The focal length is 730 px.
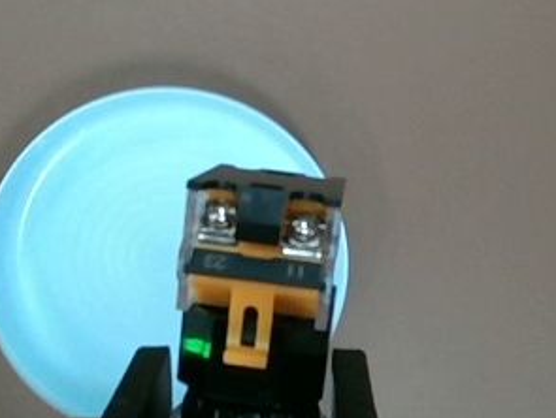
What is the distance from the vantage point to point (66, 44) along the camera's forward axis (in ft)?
1.199

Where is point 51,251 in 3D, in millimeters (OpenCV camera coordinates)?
(-118, 21, 387)

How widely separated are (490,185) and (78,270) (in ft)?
0.745

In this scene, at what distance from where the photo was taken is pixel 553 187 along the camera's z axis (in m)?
0.404

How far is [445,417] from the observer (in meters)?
0.433

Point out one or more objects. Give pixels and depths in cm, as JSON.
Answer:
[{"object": "orange switch", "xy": [261, 266], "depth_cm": 14.1}, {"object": "blue plate", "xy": [91, 247], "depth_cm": 38.8}]

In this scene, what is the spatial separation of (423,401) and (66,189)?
23.2 centimetres

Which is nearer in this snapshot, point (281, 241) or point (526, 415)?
point (281, 241)

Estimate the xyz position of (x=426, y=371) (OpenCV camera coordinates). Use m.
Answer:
(0.085, 0.092, 0.425)

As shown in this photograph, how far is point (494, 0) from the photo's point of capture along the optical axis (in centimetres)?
37.7

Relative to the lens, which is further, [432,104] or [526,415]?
[526,415]

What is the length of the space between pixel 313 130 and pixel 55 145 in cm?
13.2

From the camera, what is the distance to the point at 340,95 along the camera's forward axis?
0.383 metres

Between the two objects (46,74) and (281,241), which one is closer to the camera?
(281,241)

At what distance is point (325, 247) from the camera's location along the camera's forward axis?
142 mm

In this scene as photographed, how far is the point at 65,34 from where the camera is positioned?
1.195 feet

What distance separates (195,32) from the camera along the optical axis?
1.211ft

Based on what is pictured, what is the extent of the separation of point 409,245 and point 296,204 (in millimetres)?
273
